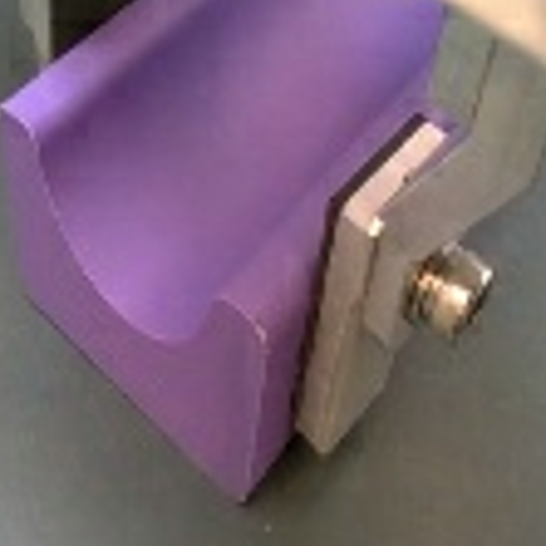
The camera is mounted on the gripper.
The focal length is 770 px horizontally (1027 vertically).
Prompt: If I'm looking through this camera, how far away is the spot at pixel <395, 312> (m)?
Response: 0.117 m

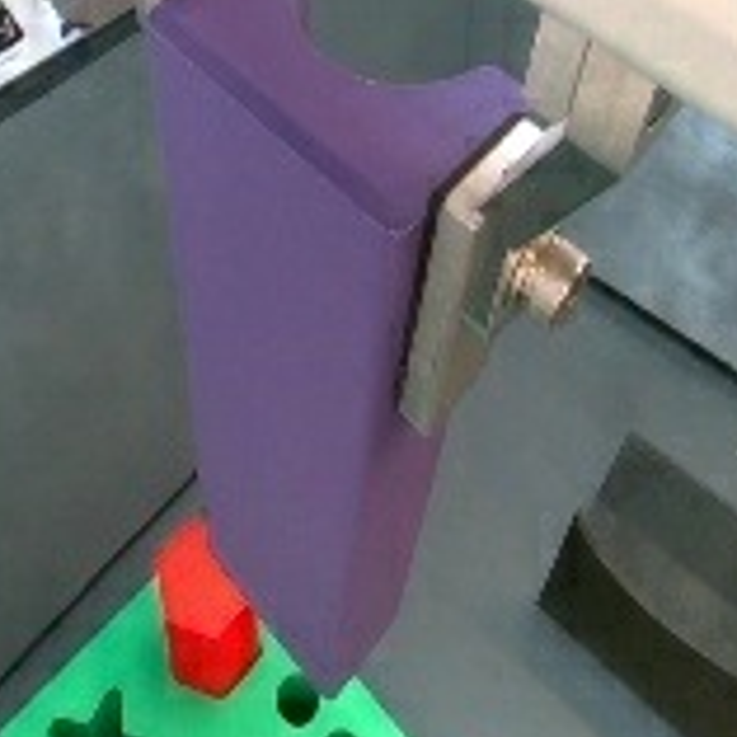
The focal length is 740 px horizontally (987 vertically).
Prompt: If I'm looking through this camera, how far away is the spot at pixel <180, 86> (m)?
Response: 0.131 m

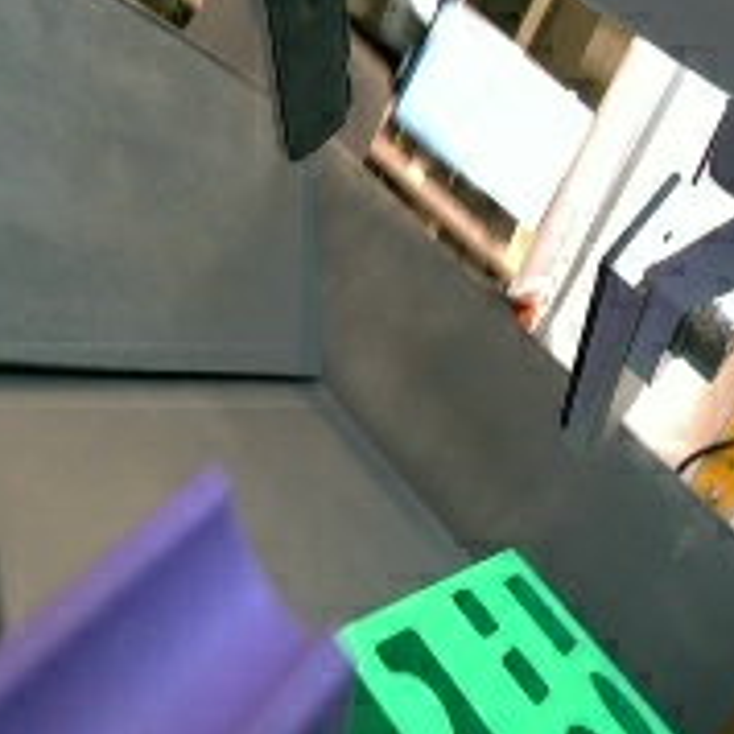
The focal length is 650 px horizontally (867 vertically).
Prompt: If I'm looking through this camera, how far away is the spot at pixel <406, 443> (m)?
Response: 0.593 m

